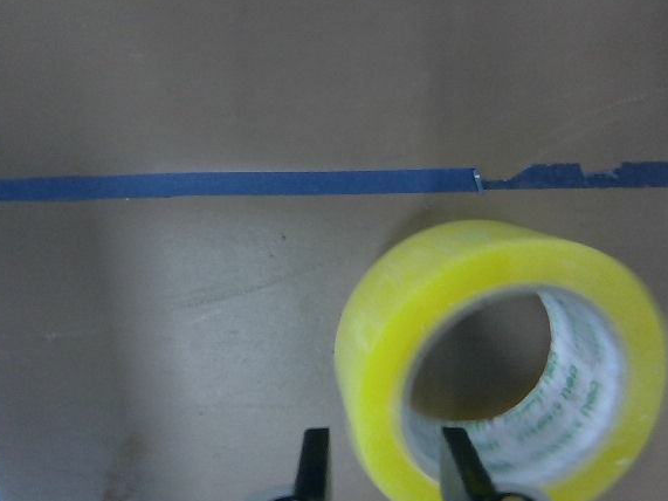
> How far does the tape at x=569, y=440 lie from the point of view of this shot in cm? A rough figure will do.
21 centimetres
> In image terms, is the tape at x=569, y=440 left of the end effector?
no
